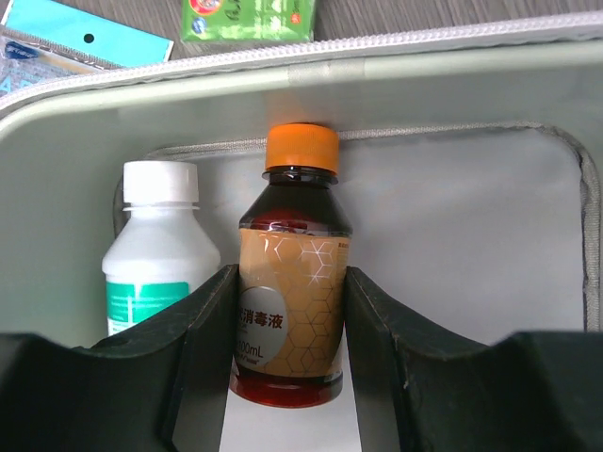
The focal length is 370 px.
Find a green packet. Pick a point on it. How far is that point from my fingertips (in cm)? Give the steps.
Where the fingertips would meet: at (291, 274), depth ≈ 14.9 cm
Green packet: at (208, 19), depth ≈ 15.5 cm
Forward = object depth - fingertip depth = 15.5 - 14.9 = 0.6 cm
Right of the fingertips ≈ -3.5 cm
Down from the fingertips ≈ -10.7 cm
Distance = sqrt(forward^2 + right^2 + down^2) = sqrt(0.6^2 + (-3.5)^2 + (-10.7)^2) = 11.3 cm
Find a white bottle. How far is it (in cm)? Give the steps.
Position in the image: (162, 256)
Opposite edges: (109, 249), (209, 239)
Span in the image = sqrt((209 - 109)^2 + (249 - 239)^2) = 100 px
Physical span ≈ 3.7 cm
Distance = focal length * physical span / span in the image = 370 * 3.7 / 100 = 13.7 cm
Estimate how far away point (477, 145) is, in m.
0.156
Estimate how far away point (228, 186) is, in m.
0.170
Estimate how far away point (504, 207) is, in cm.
15.6
